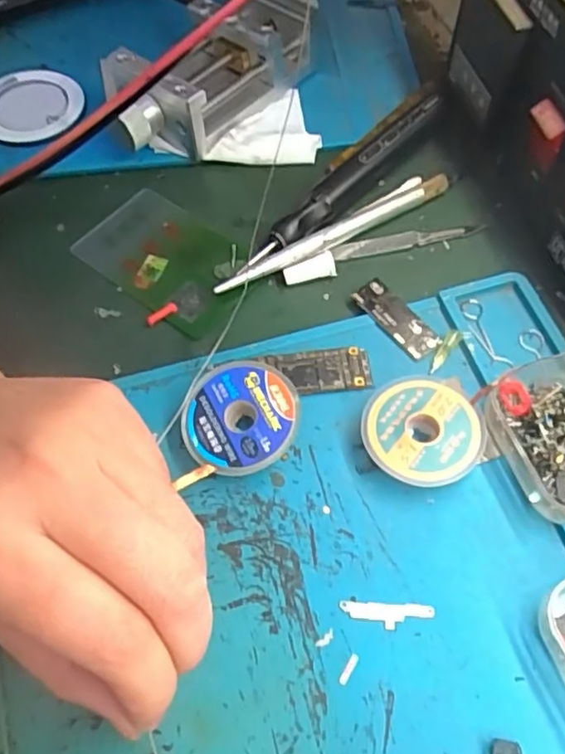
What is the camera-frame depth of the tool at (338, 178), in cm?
28.9
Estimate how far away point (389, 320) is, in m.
0.261
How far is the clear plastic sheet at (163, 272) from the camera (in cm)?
28.5
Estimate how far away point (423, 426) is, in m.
0.226
